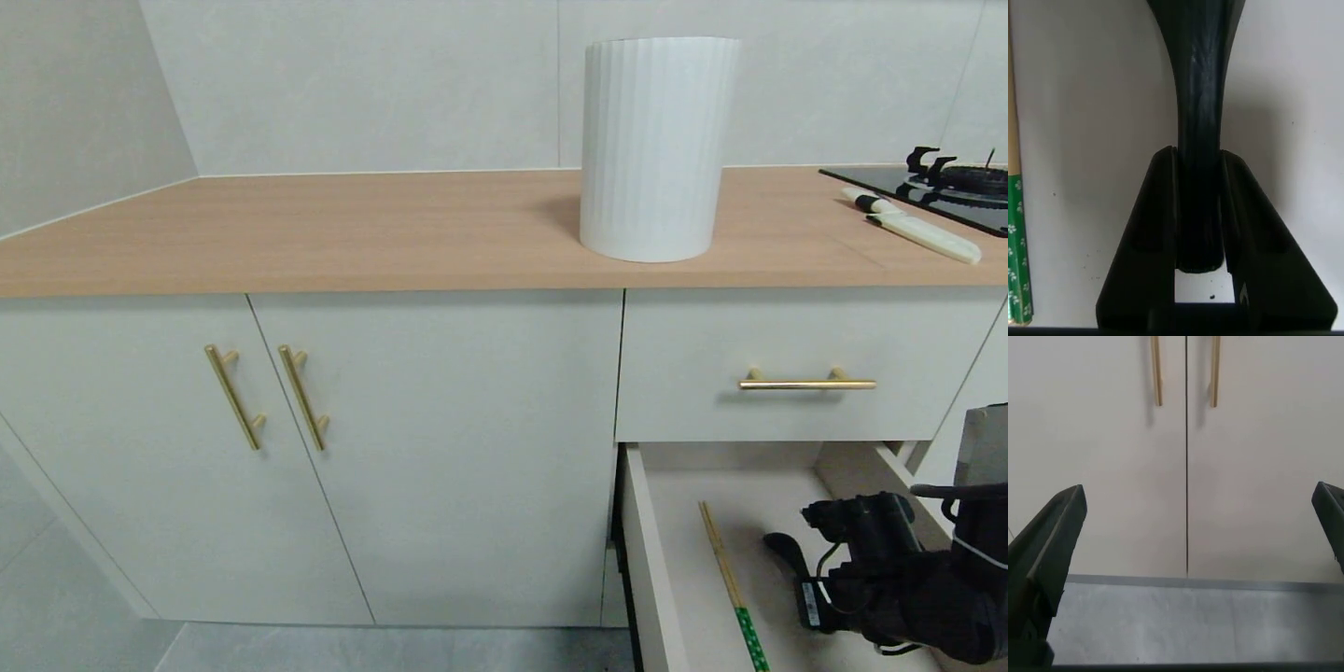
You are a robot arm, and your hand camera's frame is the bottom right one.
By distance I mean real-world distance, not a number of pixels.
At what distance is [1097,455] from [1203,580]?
0.48 meters

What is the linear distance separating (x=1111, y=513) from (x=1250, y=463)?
1.014 ft

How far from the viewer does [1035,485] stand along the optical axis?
0.62 m

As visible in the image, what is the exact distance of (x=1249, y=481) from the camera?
590 mm

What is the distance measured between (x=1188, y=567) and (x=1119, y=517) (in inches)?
9.02

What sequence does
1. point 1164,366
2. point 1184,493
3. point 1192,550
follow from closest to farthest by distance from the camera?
point 1164,366 → point 1184,493 → point 1192,550

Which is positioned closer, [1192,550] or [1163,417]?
[1163,417]

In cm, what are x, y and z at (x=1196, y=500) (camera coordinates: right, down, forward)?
(4.3, -0.7, 62.9)

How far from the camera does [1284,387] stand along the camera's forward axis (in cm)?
47.2

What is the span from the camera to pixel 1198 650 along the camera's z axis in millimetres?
786

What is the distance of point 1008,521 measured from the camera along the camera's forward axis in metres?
0.69

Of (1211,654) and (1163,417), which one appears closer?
(1163,417)

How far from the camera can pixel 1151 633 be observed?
81.7cm

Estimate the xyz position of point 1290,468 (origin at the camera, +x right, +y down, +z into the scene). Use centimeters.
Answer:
(21.1, -6.6, 56.5)

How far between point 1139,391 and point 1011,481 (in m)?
0.33

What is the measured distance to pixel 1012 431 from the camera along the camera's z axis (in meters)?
0.55

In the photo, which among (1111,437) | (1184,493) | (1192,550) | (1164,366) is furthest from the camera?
(1192,550)

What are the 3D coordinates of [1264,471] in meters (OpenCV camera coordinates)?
(0.165, -0.062, 0.574)

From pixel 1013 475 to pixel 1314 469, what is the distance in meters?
0.58

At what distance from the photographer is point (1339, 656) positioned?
75.4 cm

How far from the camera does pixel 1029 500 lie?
2.131 feet

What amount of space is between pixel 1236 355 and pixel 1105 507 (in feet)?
1.27

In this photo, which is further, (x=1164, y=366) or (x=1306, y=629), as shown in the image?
(x=1306, y=629)
